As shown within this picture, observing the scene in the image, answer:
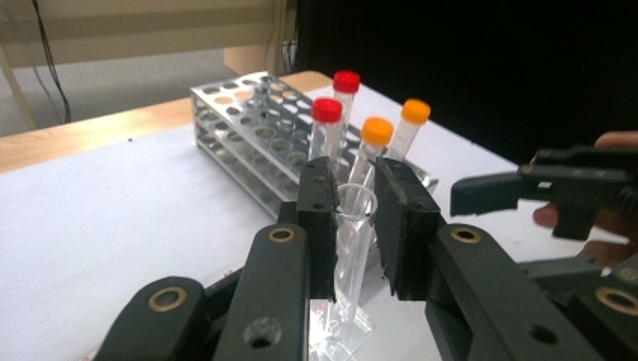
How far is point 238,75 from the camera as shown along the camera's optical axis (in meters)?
2.162

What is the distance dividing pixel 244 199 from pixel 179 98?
1774 millimetres

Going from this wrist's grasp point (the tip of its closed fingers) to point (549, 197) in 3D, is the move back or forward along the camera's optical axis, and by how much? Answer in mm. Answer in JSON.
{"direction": "forward", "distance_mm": 74}

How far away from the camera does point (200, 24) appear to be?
4.876 feet

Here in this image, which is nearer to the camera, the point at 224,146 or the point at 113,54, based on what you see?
the point at 224,146

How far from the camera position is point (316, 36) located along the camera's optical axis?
1.449m

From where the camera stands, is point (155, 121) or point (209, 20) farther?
point (209, 20)

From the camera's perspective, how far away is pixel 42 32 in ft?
3.661

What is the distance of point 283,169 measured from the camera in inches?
10.37

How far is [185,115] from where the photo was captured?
47.1 cm

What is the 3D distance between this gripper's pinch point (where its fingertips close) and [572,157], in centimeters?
16.1

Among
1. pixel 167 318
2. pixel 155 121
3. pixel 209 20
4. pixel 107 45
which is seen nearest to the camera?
pixel 167 318

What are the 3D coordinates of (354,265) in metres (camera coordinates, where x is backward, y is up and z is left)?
(-0.109, -0.028, -0.012)

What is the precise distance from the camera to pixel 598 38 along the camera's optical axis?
0.755m

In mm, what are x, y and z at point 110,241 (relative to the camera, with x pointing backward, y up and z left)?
(-269, -50, 173)

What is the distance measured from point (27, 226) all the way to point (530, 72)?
1069 mm

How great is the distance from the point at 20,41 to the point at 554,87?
1693 millimetres

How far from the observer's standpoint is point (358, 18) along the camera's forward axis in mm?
1246

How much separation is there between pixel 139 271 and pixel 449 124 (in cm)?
107.0

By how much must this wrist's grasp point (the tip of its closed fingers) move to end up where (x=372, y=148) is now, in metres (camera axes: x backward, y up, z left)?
(-0.114, 0.024, -0.027)

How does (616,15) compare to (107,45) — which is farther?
(107,45)

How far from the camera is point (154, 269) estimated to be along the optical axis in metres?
0.255

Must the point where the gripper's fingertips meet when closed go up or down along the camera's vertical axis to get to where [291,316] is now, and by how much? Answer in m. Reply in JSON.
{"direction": "down", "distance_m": 0.019}

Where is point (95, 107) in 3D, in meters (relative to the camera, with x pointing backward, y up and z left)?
(-1.678, 0.379, 1.158)

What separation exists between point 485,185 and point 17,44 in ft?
5.097

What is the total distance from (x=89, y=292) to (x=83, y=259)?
3.3 cm

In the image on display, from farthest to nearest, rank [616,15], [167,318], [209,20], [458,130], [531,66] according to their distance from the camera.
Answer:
1. [209,20]
2. [458,130]
3. [531,66]
4. [616,15]
5. [167,318]
